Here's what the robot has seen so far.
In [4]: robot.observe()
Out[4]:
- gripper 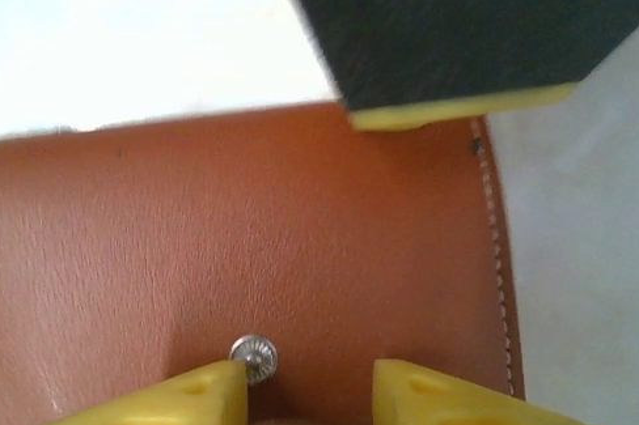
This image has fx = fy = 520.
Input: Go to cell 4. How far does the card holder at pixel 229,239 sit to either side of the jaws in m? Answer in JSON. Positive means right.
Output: {"right_m": -0.016}
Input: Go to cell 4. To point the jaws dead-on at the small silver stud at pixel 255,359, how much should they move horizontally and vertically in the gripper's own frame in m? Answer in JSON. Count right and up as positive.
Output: {"right_m": -0.011, "up_m": 0.001}
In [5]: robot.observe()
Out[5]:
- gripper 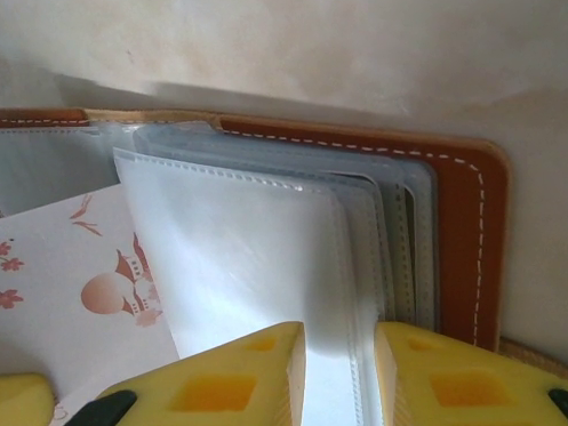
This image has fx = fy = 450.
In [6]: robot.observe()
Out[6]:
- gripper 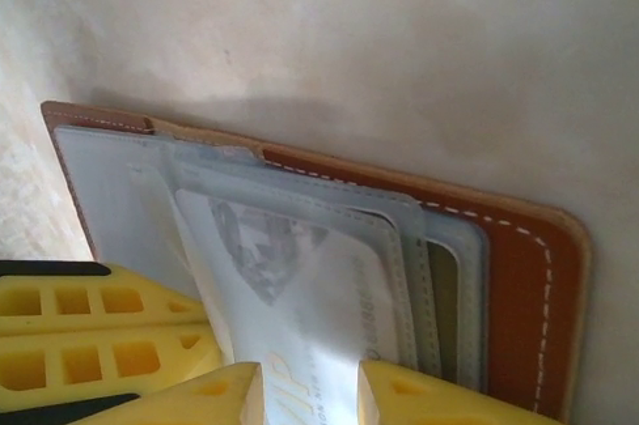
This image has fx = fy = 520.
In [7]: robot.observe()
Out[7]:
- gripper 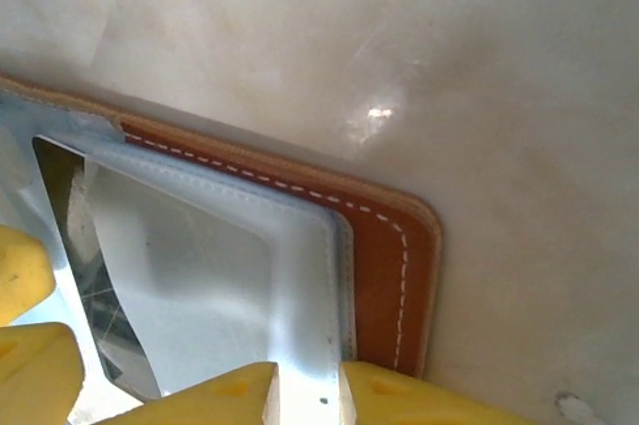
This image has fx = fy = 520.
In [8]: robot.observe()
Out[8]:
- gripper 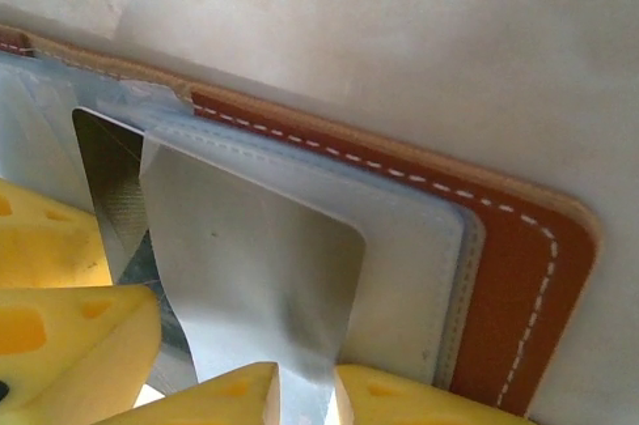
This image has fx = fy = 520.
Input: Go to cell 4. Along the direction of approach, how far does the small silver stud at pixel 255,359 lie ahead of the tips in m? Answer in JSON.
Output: {"value_m": 0.006}
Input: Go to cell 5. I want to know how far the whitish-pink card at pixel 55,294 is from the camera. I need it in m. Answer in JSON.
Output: {"value_m": 0.108}
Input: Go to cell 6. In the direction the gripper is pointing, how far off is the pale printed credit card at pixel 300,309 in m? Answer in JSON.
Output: {"value_m": 0.011}
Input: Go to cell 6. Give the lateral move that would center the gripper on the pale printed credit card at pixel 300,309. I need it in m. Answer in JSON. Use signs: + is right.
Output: {"right_m": -0.002}
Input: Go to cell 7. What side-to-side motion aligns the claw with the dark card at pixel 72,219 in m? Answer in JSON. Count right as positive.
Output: {"right_m": -0.051}
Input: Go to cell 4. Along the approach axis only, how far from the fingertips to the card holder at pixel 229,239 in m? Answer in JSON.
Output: {"value_m": 0.019}
